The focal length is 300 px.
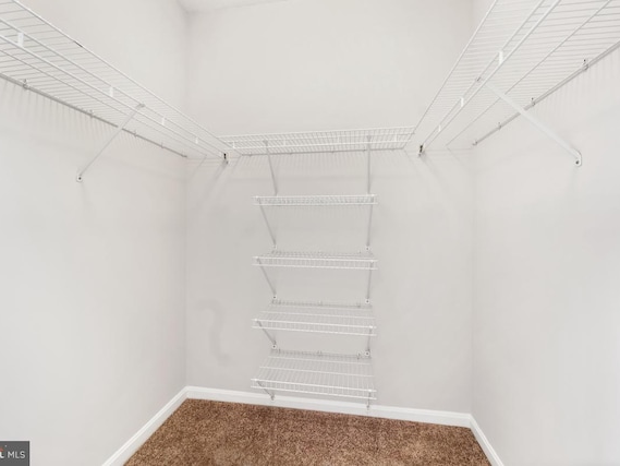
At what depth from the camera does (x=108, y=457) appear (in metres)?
1.45

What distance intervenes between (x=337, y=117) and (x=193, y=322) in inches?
69.9

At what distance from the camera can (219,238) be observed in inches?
83.6

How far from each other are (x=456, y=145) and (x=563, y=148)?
0.86 m

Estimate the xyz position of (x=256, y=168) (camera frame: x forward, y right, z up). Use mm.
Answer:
(2075, -380, 453)

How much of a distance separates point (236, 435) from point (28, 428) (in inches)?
40.9

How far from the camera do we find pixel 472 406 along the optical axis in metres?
1.89

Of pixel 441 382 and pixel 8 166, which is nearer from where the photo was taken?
pixel 8 166

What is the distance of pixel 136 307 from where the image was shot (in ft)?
5.45

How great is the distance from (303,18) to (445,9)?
2.96ft

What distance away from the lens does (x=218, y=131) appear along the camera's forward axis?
2117 mm

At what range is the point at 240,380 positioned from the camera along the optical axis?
2111 millimetres

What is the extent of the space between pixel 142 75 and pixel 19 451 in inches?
72.3

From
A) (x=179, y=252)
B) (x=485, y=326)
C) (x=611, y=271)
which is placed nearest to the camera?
(x=611, y=271)

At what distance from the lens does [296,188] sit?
203 cm

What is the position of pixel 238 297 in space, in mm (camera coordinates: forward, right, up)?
(2108, -519, -461)

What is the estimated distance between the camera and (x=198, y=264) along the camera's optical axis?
2.14 m

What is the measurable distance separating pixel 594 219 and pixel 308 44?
6.10ft

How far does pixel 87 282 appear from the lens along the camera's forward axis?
1.34m

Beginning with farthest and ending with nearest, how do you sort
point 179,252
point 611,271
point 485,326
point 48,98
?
1. point 179,252
2. point 485,326
3. point 48,98
4. point 611,271

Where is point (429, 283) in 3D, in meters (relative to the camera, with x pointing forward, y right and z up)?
(1.92, 0.77, -0.32)

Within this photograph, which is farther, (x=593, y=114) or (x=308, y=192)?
(x=308, y=192)

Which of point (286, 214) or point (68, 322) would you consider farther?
point (286, 214)
